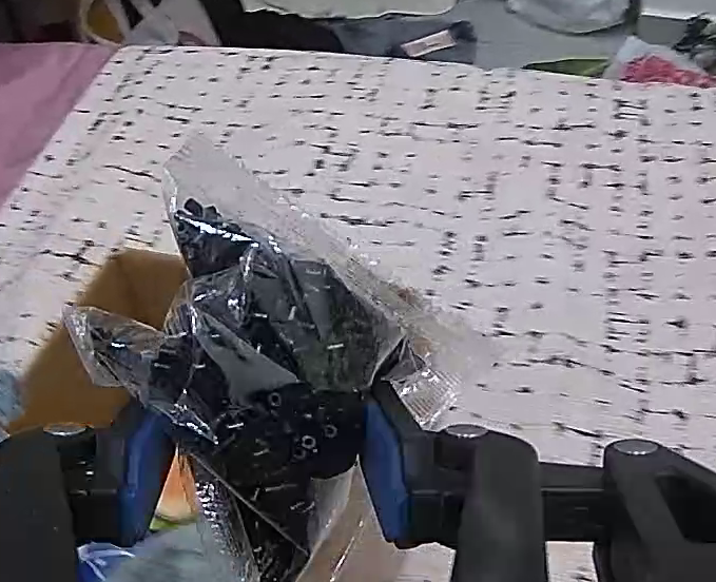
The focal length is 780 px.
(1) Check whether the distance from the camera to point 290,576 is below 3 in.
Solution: no
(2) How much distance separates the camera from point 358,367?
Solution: 12.4 cm or so.
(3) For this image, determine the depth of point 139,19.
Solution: Around 110.3 cm.
